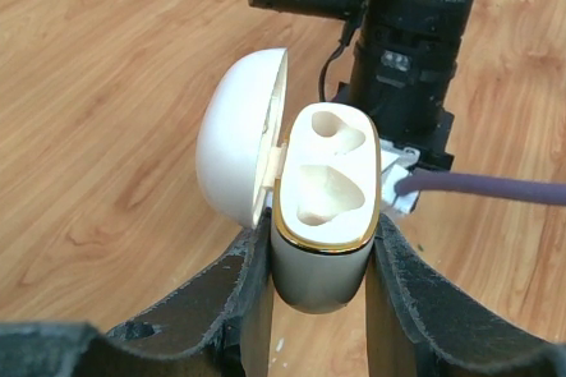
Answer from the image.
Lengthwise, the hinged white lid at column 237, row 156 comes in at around 36 mm.
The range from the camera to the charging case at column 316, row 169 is 121 mm.
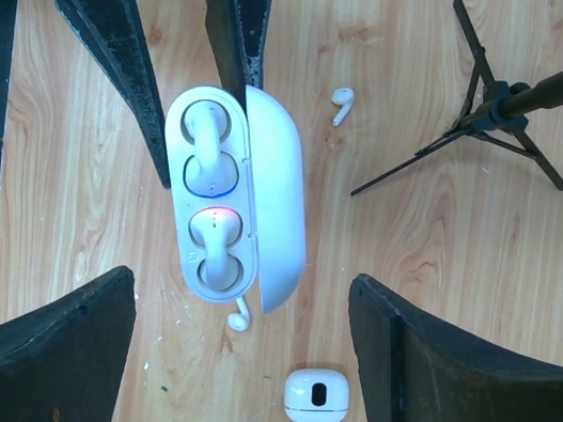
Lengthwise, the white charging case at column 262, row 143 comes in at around 59 mm.
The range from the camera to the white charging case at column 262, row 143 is 120 mm.
